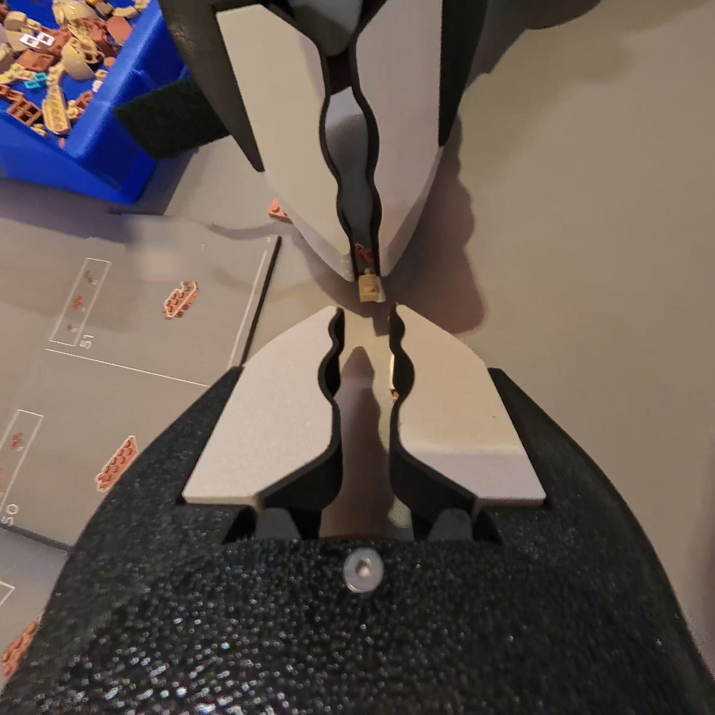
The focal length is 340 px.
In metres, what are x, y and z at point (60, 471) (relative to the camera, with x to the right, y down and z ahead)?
(-0.154, 0.058, 0.186)

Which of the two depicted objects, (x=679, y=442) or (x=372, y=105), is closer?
(x=372, y=105)

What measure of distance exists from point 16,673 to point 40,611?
0.447ft

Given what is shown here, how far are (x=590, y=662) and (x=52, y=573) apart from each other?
198mm

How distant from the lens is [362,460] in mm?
165

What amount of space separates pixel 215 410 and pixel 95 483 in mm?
149

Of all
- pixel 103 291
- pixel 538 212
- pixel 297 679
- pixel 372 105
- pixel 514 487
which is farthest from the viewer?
pixel 103 291

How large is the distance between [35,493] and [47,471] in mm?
11

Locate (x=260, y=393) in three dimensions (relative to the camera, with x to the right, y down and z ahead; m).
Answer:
(-0.024, 0.009, 0.086)

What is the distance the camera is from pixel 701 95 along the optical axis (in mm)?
171

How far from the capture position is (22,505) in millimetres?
186

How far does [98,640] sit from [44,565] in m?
0.158

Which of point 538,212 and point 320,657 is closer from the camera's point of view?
point 320,657

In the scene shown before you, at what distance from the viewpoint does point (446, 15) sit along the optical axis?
9.3 centimetres

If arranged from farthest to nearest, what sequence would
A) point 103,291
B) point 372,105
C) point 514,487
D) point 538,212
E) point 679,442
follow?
point 103,291 → point 538,212 → point 679,442 → point 372,105 → point 514,487

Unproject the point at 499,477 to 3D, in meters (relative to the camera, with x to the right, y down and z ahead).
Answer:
(0.028, 0.023, 0.066)

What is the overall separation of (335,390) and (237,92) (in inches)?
3.83

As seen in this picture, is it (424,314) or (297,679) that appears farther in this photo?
(424,314)

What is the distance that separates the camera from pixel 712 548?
5.28 inches

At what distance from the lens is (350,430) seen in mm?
169

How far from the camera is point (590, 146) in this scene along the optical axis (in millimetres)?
176

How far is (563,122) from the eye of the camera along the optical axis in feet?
0.598

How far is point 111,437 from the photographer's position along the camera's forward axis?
186mm
